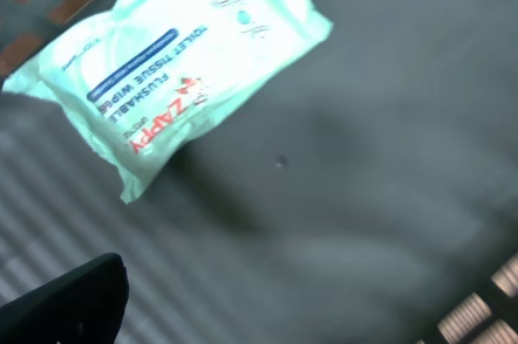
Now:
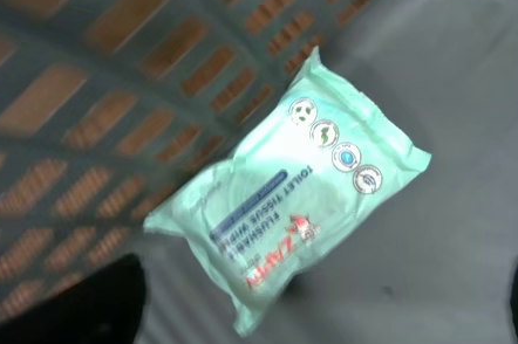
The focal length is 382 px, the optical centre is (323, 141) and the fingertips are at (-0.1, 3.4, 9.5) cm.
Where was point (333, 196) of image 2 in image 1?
[228, 58]
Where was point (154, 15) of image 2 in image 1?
out of view
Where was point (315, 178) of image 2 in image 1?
[209, 38]
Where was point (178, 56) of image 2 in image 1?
out of view
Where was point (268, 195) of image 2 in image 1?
[157, 55]
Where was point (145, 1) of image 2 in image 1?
out of view
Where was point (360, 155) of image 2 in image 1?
[258, 15]
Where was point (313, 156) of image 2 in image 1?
[207, 13]
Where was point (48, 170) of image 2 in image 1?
out of view
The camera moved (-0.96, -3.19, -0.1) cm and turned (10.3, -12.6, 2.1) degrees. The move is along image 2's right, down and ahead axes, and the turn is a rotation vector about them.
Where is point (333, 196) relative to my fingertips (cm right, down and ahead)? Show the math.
In image 1: (228, 58)
Lens distortion: small
Corrected for the turn = (228, 58) rotated by (-10.3, 12.6, -2.1) degrees = (314, 131)
Parallax in y = 131 - 196 = -65 px
Pixels from centre = 131 - 141 = -10 px
Depth = (focal length · move down - pixels from centre · move ahead) / parallax = (382 · (-3.19) - (-10) · (-0.1)) / (-65) = (-1218.58 - 1) / (-65) = -1219.58 / (-65) = 18.8 cm
Right of the camera = (x - centre x) · depth / focal length = (333 - 323) · 18.8 / 382 = 0.5 cm
Down from the camera = (y - centre y) · depth / focal length = (196 - 141) · 18.8 / 382 = 2.7 cm
From the fingertips = (right, down, depth) - fingertips = (0.5, 2.7, 18.8) - (-0.1, 3.4, 9.5) = (0.6, -0.7, 9.3) cm
Between the fingers? no
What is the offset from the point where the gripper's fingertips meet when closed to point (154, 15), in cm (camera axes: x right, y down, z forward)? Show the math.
In image 1: out of view, so can't triangulate
Estimated depth ≈ 11.8 cm
Right of the camera = (x - centre x) · depth / focal length = (154 - 323) · 11.8 / 382 = -5.2 cm
Down from the camera = (y - centre y) · depth / focal length = (15 - 141) · 11.8 / 382 = -3.9 cm
From the fingertips = (right, down, depth) - fingertips = (-5.2, -3.9, 11.8) - (-0.1, 3.4, 9.5) = (-5.1, -7.3, 2.3) cm
Between the fingers? no
